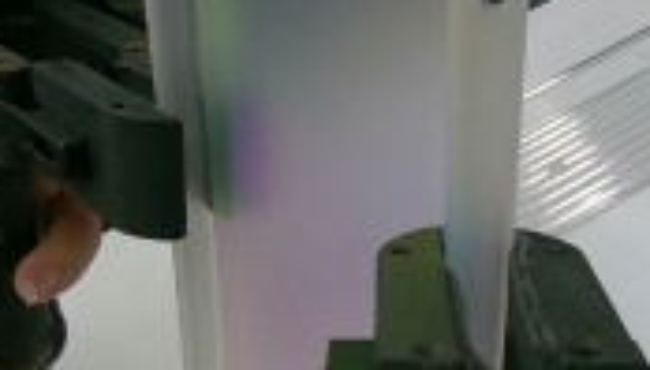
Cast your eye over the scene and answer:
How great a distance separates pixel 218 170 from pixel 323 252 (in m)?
0.037

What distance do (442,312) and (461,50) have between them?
3.5cm

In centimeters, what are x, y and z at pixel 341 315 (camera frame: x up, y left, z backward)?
(-2.7, -0.4, -16.3)

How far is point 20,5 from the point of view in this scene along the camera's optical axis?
228 mm

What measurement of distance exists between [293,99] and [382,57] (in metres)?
0.026

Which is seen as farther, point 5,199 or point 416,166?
point 5,199

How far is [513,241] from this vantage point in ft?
0.319

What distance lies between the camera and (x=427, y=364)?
0.243ft

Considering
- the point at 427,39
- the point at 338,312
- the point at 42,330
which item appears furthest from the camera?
the point at 42,330

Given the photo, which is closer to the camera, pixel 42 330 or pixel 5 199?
pixel 5 199

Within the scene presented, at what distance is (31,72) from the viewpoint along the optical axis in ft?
0.582

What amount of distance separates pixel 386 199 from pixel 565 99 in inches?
13.53

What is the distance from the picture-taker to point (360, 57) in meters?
0.146

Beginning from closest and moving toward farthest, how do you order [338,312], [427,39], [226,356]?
[427,39]
[338,312]
[226,356]

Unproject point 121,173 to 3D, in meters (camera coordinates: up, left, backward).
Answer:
(0.002, 0.040, -0.165)

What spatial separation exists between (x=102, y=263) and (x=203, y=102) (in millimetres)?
367

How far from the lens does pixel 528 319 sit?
3.25 inches

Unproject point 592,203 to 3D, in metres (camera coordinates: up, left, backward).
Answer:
(-0.009, -0.125, -0.369)

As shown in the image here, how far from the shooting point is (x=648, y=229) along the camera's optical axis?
34.0 centimetres

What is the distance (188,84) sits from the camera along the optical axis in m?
0.183

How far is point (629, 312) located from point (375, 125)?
0.665ft

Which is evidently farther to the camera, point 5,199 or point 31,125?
point 5,199

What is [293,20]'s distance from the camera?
0.158 metres
